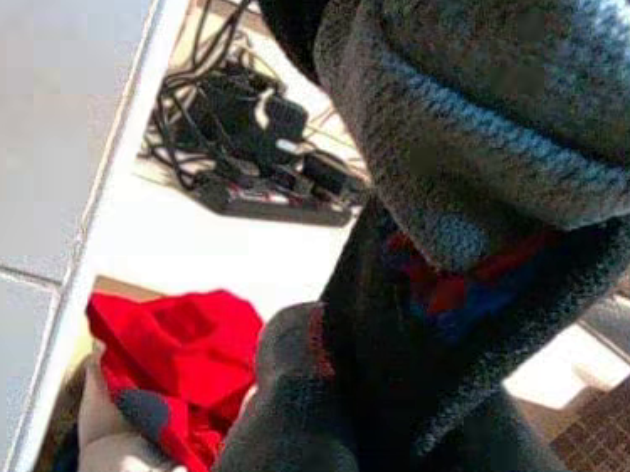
Could you work out the distance between the point at 147,32 and the sock at 503,96 in mm? Just the number.
=> 232
i need the depth for the point at 12,377
(in mm) Just the number.
=> 297
Where along the depth axis is the point at 469,417, counting from the camera in mm? Just the number.
=> 62
What distance is the sock at 503,96 from the camera at in mm? Just the number.
=> 55
how far past the point at 91,148 is the point at 167,338, depth-wise
(in mm) Just the number.
=> 102
Please give distance of the point at 279,29 from the point at 12,377. (in mm) Just the number.
=> 268
Please report the distance between the lens and the point at 147,32. (in mm) Just the number.
=> 263
Could you estimate how far the point at 333,355 is from the camera in mm? Just the number.
=> 72
